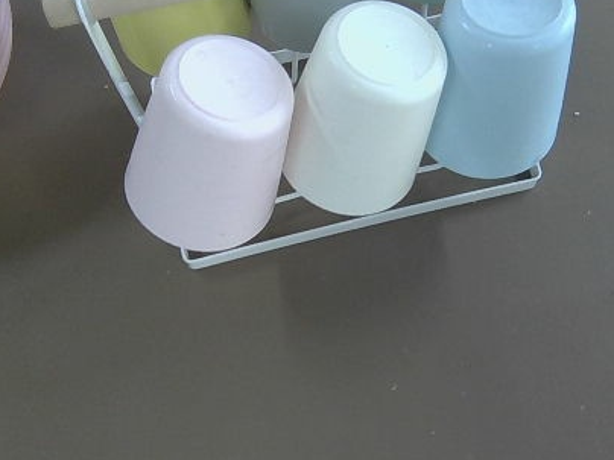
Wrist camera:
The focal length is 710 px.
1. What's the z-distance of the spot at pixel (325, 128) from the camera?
roughly 12.4 in
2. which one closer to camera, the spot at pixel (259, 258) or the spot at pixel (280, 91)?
the spot at pixel (280, 91)
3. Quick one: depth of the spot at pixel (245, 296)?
roughly 17.0 in
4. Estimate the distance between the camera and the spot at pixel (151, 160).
roughly 12.6 in
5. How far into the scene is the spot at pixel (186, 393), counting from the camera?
roughly 16.3 in
